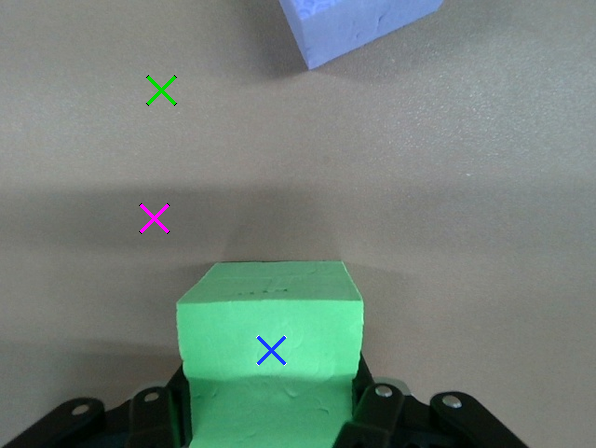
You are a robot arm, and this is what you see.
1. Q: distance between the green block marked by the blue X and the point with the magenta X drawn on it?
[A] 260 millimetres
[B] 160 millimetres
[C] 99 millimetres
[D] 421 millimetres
[C]
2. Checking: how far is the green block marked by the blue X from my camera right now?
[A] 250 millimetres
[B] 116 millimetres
[B]
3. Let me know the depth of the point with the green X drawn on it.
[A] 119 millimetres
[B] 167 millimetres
[B]
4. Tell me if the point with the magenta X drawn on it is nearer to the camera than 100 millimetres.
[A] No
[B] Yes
[A]
